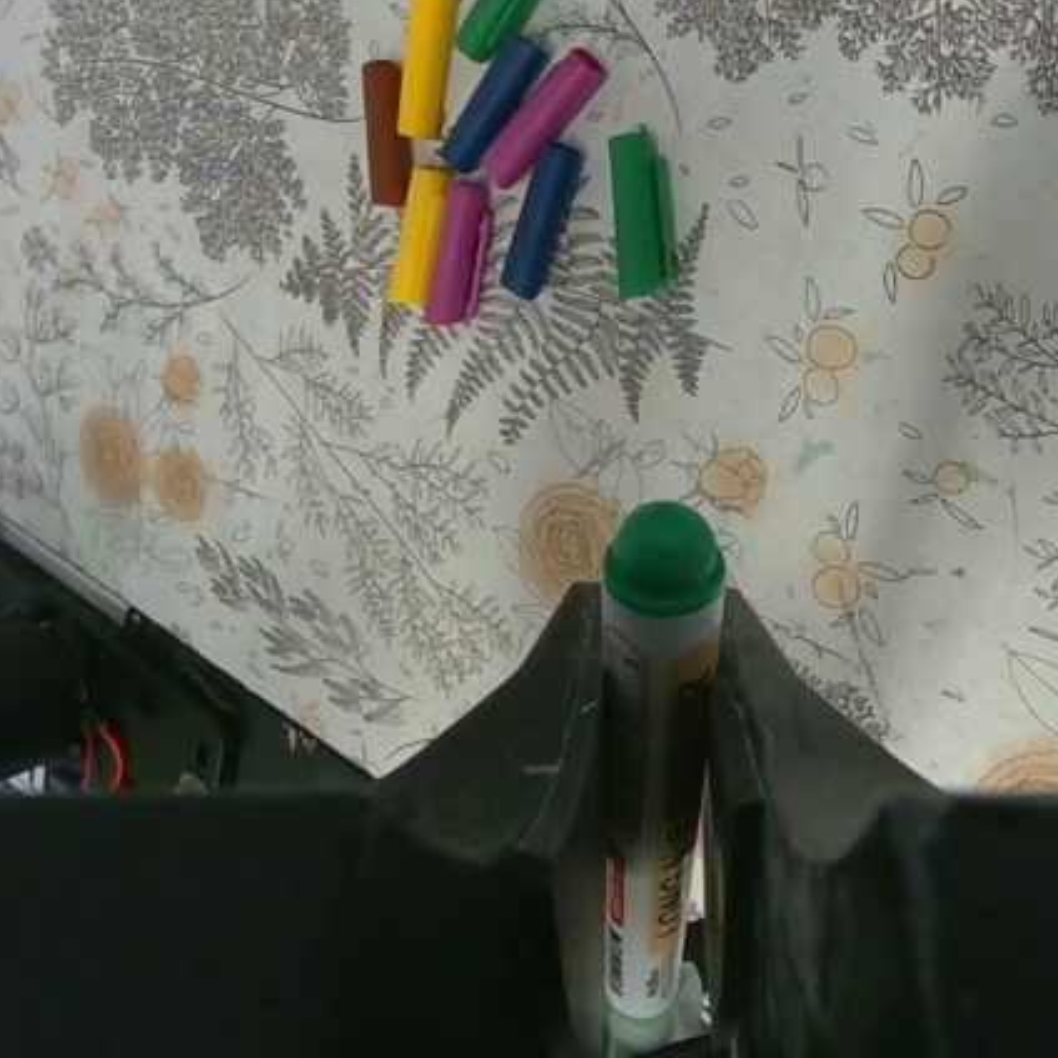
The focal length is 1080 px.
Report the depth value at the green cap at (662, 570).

113 mm.

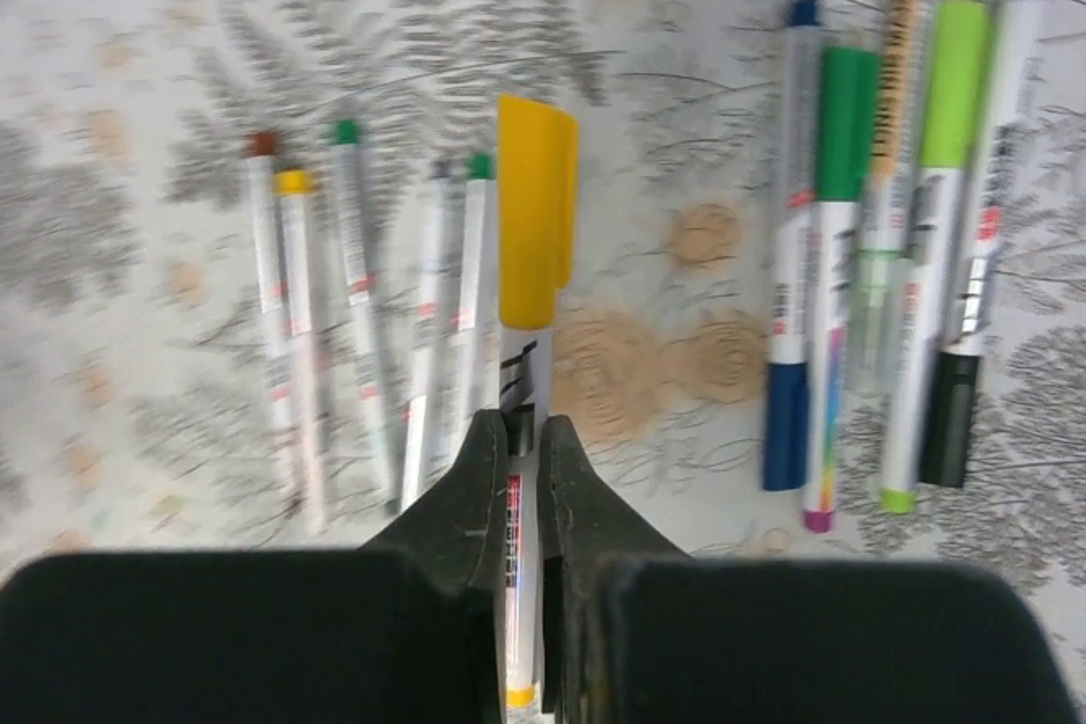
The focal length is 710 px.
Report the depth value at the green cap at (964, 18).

178 mm.

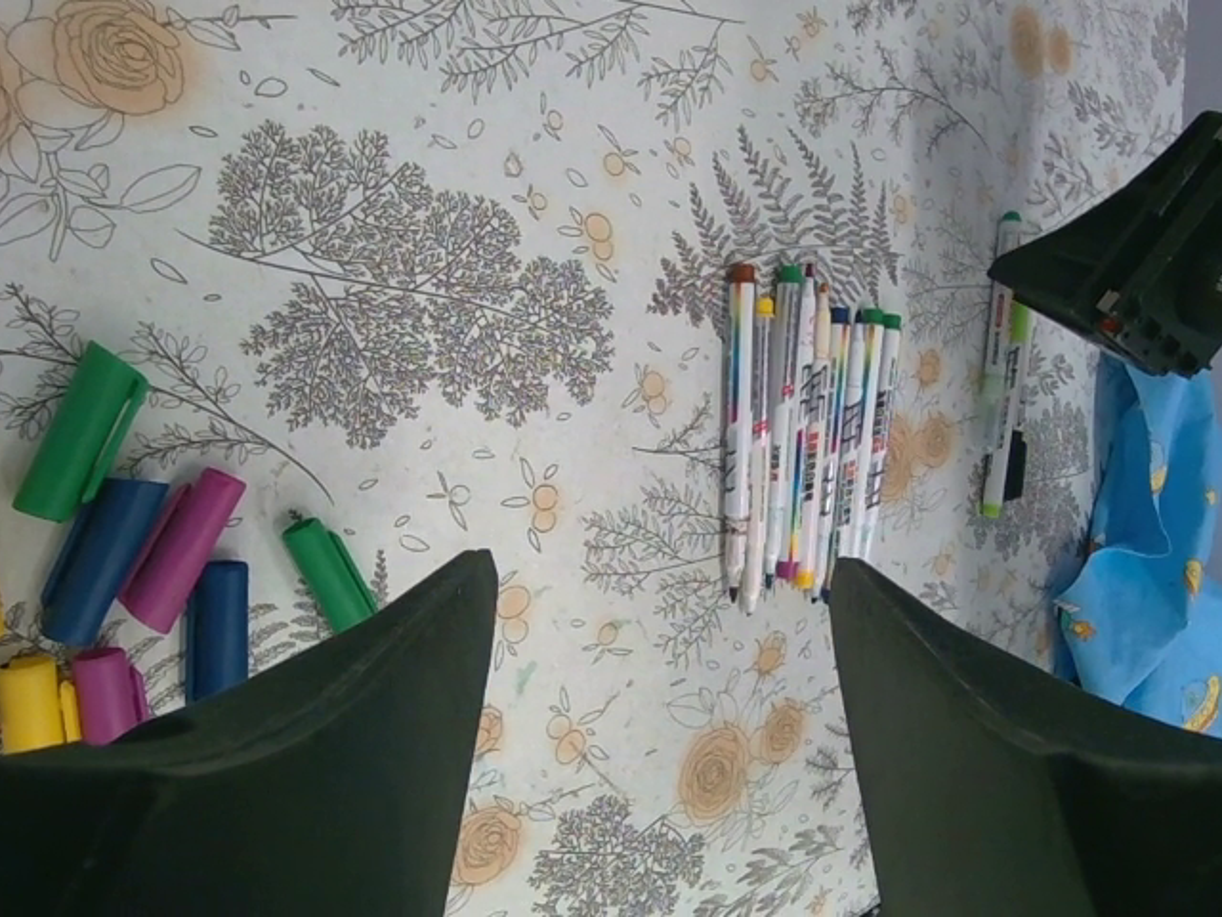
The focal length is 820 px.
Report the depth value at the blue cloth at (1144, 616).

526 mm.

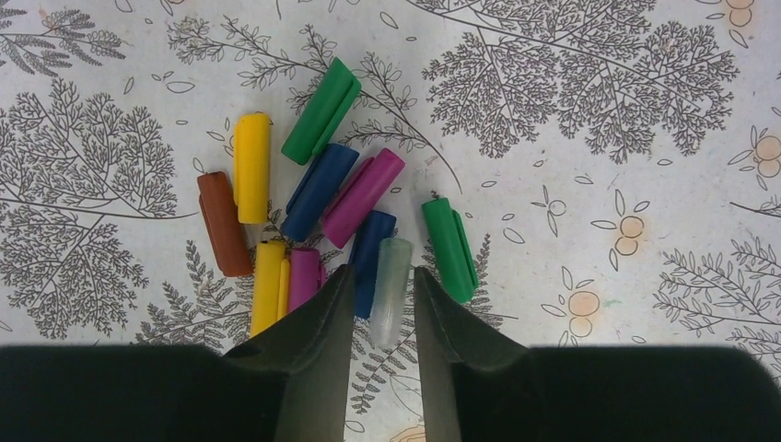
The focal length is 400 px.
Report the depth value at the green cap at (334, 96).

146 mm.

